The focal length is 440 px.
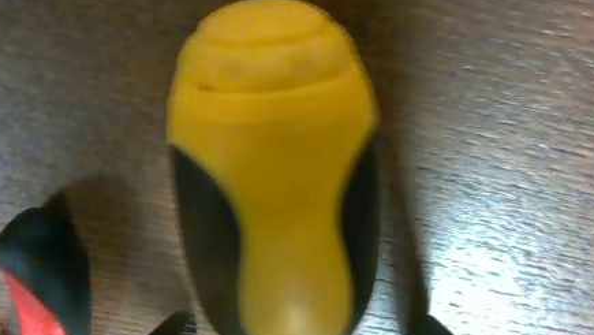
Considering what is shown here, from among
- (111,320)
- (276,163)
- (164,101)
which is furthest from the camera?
(111,320)

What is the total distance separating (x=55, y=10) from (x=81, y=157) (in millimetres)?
27

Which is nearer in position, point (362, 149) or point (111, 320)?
point (362, 149)

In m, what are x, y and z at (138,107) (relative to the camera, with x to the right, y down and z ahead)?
(-0.028, -0.011, 0.079)

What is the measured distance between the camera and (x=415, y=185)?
82mm

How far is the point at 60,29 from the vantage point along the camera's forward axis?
0.074 metres

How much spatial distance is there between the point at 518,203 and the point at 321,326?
46 millimetres

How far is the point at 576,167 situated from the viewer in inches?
3.08

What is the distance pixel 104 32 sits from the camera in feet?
0.241

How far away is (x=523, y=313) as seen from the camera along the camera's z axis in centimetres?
9.3

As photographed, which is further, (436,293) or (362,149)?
(436,293)

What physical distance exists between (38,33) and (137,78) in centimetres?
1.7

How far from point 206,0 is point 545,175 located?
2.60 inches

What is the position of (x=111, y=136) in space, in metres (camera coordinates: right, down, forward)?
(-0.034, -0.006, 0.082)

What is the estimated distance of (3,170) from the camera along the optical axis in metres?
0.087

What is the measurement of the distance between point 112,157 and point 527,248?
0.269ft

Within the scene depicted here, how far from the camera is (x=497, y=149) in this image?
7.8 centimetres

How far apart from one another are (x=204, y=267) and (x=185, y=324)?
0.032 metres

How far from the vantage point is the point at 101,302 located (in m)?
0.100

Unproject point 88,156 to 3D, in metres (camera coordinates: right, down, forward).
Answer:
(-0.040, -0.002, 0.084)

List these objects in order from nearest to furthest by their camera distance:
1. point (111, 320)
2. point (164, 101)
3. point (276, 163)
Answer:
1. point (276, 163)
2. point (164, 101)
3. point (111, 320)

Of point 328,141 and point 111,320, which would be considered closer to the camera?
point 328,141

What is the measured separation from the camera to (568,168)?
7.9 centimetres
